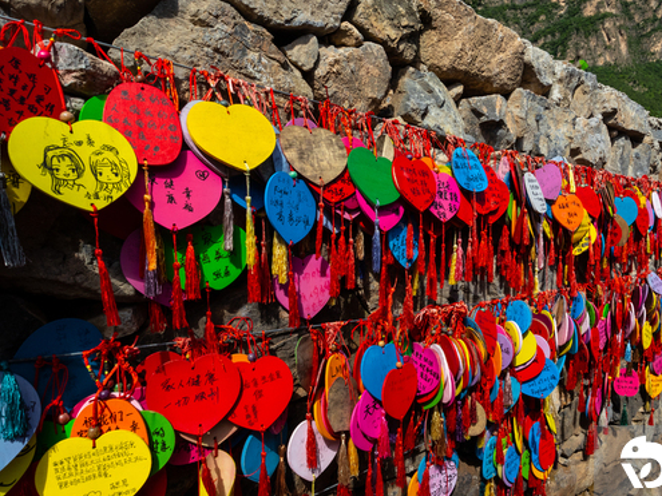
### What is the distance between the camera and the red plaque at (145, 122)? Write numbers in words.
forty-three centimetres

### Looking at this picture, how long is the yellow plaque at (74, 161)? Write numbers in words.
ten centimetres

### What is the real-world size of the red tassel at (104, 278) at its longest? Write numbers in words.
ten centimetres

